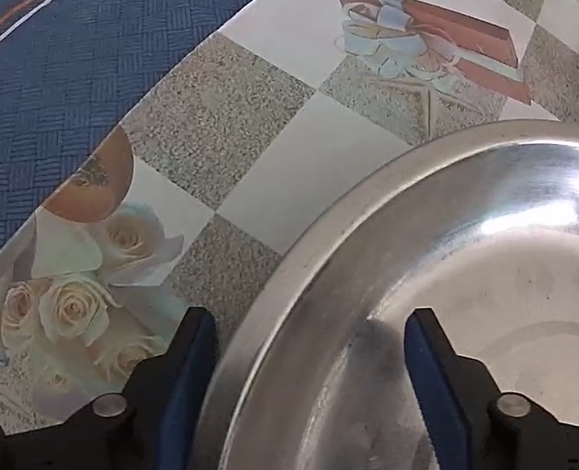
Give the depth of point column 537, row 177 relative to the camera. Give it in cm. Roughly 13.4cm
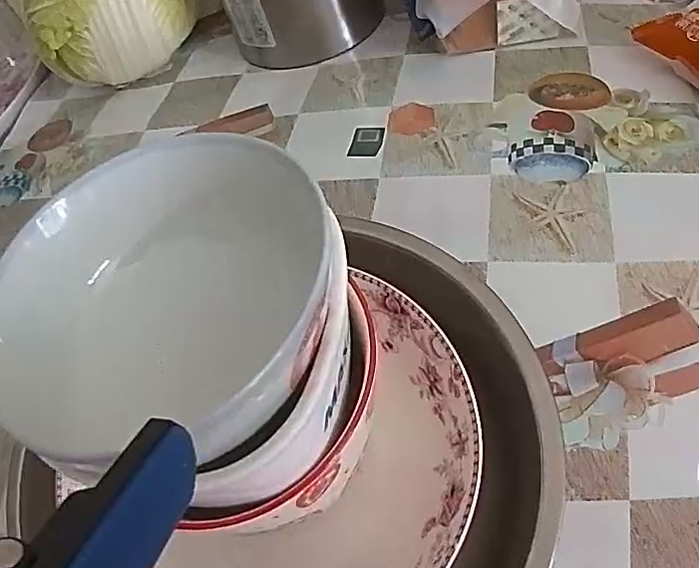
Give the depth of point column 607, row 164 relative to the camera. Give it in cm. Roughly 32.4cm
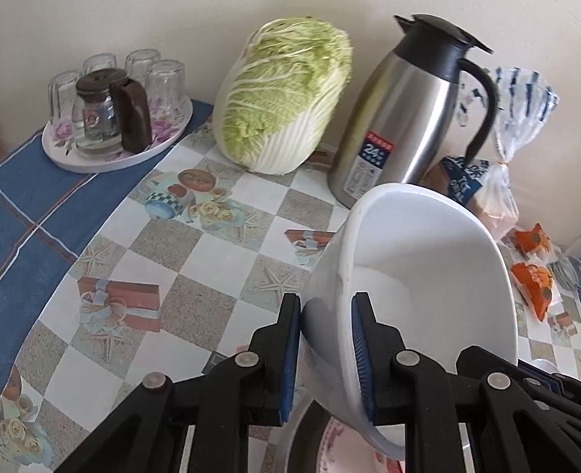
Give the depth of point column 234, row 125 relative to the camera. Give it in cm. Roughly 33.0cm
